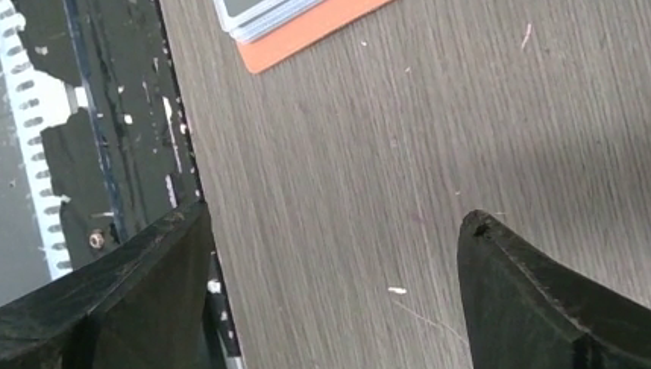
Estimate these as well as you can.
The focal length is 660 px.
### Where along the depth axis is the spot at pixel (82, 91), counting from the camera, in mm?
Approximately 366 mm.

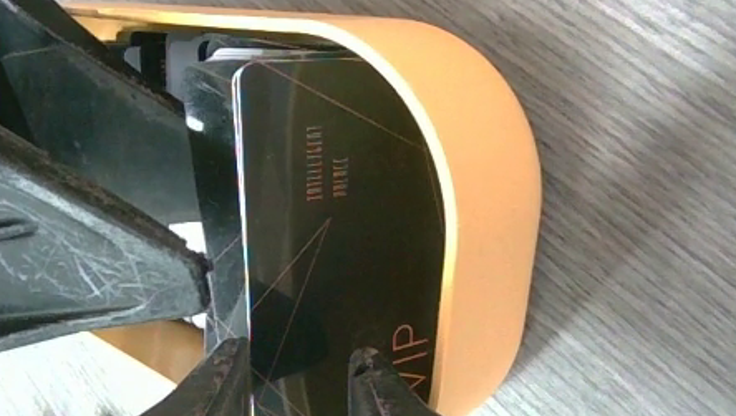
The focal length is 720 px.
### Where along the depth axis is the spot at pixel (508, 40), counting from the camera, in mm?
Approximately 159 mm.

